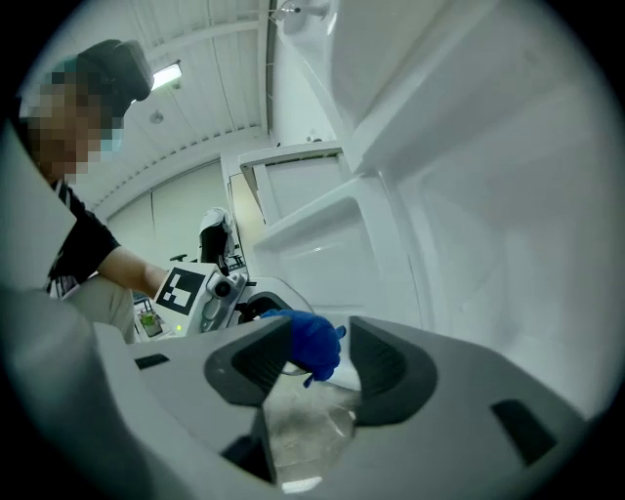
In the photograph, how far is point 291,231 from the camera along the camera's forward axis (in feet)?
0.781

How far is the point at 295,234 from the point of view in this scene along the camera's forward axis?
0.248 meters

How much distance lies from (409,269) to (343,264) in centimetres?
10.3

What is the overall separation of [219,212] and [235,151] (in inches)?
67.80

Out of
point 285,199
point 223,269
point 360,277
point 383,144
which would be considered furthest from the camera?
point 223,269

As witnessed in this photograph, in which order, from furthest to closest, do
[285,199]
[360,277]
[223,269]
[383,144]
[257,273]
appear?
[223,269], [285,199], [257,273], [360,277], [383,144]

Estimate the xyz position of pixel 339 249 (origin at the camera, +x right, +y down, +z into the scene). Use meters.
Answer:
(0.038, 0.004, 0.219)

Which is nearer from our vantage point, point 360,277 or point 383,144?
point 383,144

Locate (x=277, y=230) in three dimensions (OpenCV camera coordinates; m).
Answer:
(-0.061, -0.027, 0.240)

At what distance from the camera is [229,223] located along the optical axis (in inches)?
64.59

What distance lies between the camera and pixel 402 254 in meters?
0.133

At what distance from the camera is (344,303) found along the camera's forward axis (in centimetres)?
23.5

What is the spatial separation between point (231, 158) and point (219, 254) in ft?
6.552

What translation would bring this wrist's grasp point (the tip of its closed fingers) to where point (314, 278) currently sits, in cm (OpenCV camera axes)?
(0.8, 0.5, 15.6)

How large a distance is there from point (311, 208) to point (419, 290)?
0.160 m

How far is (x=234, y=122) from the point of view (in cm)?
224.2

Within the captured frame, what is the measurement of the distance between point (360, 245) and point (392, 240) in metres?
0.060

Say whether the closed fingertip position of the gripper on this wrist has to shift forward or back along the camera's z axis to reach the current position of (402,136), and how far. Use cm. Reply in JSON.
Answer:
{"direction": "back", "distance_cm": 2.8}

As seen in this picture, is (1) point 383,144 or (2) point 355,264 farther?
(2) point 355,264

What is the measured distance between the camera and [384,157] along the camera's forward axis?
0.106 meters

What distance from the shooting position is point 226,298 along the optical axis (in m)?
0.148

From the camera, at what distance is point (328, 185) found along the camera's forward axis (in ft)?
2.095

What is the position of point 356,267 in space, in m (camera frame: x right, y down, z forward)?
(0.061, 0.029, 0.207)

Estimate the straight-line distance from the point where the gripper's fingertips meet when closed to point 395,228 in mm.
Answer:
115

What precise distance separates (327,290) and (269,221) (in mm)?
402

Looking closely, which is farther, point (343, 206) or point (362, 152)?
point (343, 206)

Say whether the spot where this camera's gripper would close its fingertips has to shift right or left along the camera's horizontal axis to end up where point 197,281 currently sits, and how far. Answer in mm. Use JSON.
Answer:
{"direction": "left", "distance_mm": 127}
